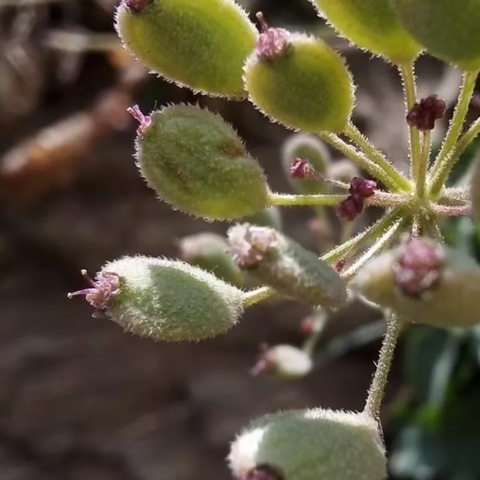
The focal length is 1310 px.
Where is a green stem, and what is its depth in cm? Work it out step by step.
Pixel: (333, 254)
Opposite edges: (243, 303), (402, 213)
Size in pixels = √((402 − 243)² + (303 − 213)²) = 183 px
Real size ≈ 1.1 cm
Distance from the camera = focal length × real size ÷ size in pixels = 1310 × 1.1 ÷ 183 = 7.9 cm
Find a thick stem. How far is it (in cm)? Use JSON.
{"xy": [453, 134], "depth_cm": 7.6}
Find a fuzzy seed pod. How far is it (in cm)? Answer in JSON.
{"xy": [164, 299], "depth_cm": 7.4}
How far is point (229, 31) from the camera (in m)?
0.078
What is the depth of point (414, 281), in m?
0.063
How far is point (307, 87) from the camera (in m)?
0.075
